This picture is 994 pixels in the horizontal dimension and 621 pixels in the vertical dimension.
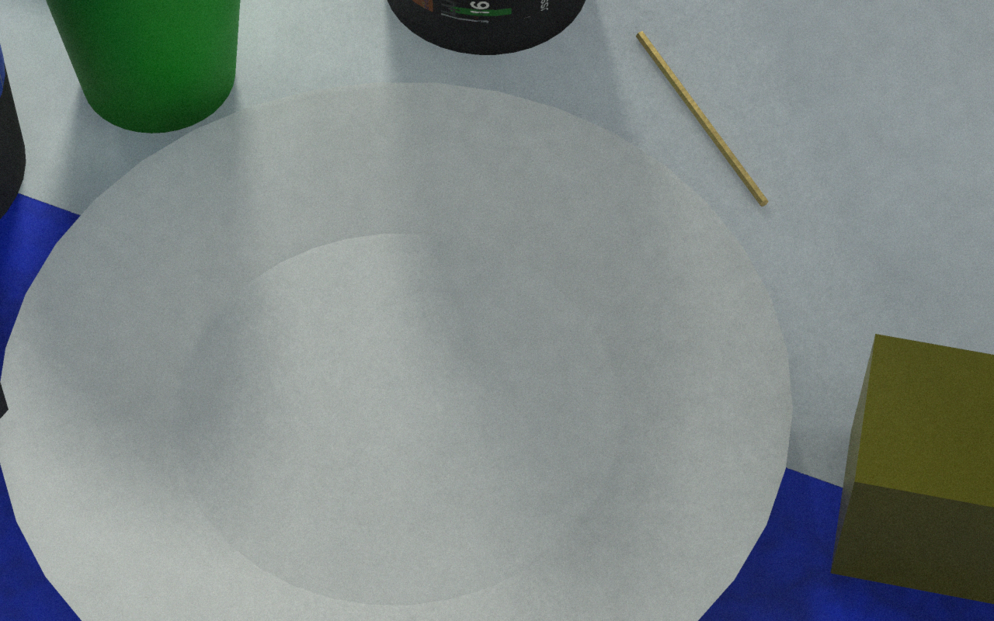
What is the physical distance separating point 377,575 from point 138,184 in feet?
0.473

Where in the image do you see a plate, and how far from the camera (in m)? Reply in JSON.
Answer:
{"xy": [395, 375], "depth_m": 0.651}

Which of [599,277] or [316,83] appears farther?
[316,83]

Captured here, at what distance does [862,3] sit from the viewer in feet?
2.443

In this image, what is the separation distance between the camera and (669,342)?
652mm

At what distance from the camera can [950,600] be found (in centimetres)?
61.5

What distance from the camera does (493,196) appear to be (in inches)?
26.90

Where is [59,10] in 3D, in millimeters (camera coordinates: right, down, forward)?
(-128, -88, 667)

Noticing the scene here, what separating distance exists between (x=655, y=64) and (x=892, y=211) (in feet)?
0.301

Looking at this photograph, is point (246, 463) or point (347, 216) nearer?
point (246, 463)

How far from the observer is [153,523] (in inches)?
24.24

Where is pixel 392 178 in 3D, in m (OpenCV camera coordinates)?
(-0.031, -0.040, 0.686)

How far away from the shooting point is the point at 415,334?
660 millimetres

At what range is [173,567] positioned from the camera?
1.990 ft

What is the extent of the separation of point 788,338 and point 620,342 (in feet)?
0.165

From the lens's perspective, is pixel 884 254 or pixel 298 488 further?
pixel 884 254

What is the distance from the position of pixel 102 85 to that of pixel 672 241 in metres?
0.180

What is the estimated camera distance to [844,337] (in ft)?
2.184
